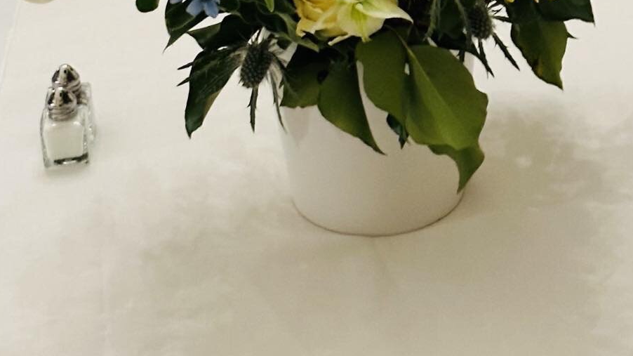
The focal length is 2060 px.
* **width (the glass salt shaker located at (64, 128)) (m):** 0.03
* **viewer distance to the glass salt shaker located at (64, 128) (m):** 1.26
* **range to the white ceramic vase located at (364, 176) (m):** 1.17
